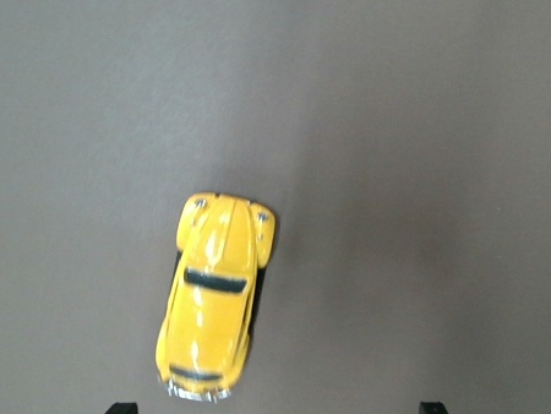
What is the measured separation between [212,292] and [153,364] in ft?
0.231

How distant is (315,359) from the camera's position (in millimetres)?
271

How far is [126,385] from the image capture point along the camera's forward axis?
0.269 meters

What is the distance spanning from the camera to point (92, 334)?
0.869ft

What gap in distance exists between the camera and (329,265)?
26.4 centimetres

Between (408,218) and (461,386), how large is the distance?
0.110 metres

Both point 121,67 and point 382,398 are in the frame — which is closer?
point 121,67

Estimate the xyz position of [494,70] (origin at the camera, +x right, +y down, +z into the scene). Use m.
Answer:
(0.119, -0.074, 0.253)

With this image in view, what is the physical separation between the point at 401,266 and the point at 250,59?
0.456 ft

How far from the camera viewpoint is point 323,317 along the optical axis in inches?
10.54

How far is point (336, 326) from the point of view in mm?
269

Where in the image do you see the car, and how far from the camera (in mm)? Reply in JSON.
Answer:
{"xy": [213, 295], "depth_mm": 233}

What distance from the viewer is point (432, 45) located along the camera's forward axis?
0.823 ft

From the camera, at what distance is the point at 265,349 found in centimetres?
26.9

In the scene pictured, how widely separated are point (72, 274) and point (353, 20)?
7.89 inches

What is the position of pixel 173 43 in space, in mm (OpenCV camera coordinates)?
(-51, -82, 247)
